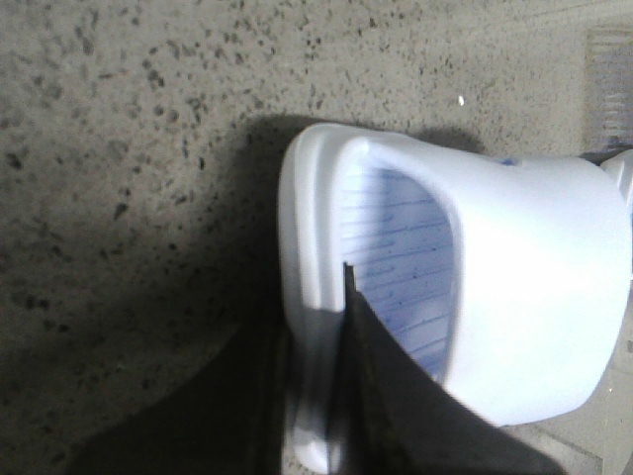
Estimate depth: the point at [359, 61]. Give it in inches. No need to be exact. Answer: 6
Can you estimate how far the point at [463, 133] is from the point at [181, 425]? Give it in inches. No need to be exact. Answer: 7
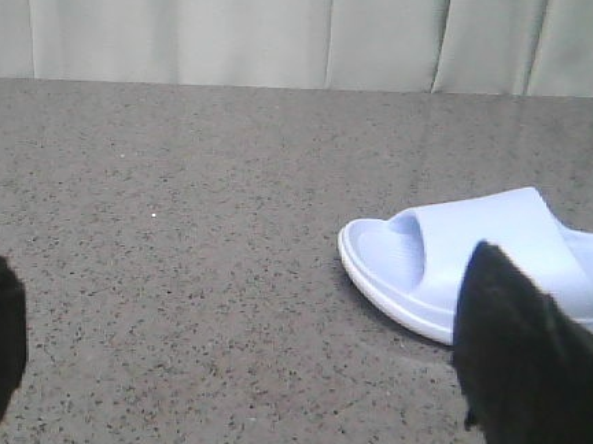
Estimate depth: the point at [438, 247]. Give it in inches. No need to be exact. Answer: 16
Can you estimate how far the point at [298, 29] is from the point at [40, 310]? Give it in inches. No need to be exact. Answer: 17
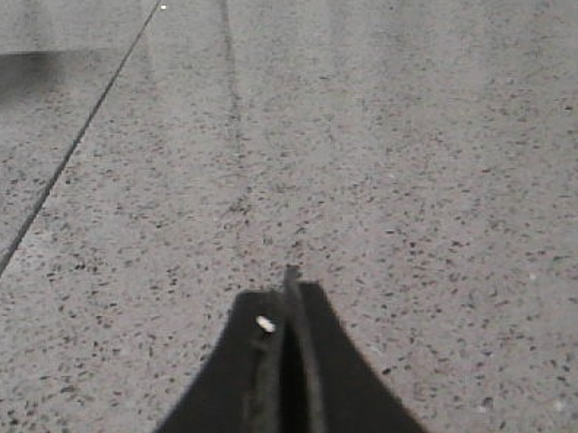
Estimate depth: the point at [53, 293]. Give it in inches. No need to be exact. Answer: 10
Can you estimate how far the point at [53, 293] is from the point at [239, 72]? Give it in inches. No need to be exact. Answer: 8
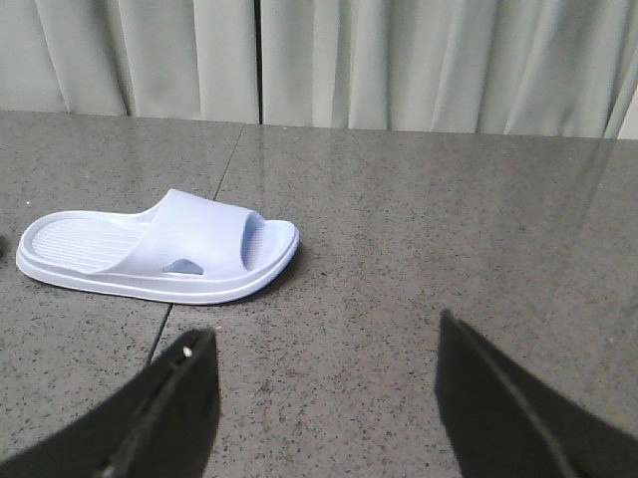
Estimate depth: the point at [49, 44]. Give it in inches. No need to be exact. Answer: 27
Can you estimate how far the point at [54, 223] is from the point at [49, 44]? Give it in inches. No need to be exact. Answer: 14
